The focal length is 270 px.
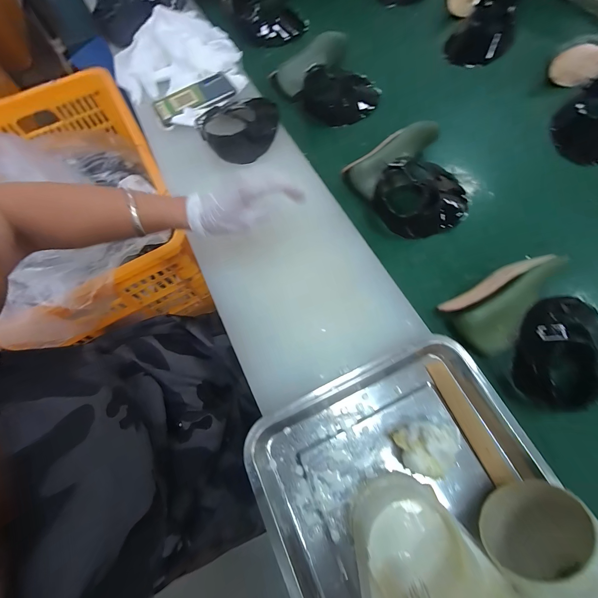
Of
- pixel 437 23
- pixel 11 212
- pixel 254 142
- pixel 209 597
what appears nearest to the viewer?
pixel 11 212

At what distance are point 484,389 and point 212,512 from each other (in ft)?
1.28

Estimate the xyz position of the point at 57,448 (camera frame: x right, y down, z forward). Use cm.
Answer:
(-13.9, 8.6, 15.6)

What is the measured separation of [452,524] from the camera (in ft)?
0.81

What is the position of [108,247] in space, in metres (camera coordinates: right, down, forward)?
(-0.344, -0.092, 0.489)

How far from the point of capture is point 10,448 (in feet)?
0.44

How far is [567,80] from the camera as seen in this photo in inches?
22.25

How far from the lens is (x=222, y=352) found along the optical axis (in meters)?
0.46

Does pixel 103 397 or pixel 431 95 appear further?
pixel 431 95

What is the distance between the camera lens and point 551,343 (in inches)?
13.78

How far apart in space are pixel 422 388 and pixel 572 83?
0.74 m

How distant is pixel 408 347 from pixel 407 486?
0.15m

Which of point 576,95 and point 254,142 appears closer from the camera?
point 254,142

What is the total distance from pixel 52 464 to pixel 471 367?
38.3cm

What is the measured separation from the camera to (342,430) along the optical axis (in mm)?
322

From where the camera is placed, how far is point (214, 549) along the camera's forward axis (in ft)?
1.33

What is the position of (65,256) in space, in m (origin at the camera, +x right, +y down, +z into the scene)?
(-0.408, -0.074, 0.473)

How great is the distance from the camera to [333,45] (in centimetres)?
60.3

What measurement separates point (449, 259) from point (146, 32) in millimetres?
769

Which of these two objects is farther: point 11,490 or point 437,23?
point 437,23

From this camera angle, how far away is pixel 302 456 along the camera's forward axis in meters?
0.31

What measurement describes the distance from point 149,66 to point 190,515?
82.5 centimetres

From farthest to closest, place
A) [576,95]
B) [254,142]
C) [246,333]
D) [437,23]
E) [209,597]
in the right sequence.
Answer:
[209,597]
[437,23]
[576,95]
[254,142]
[246,333]
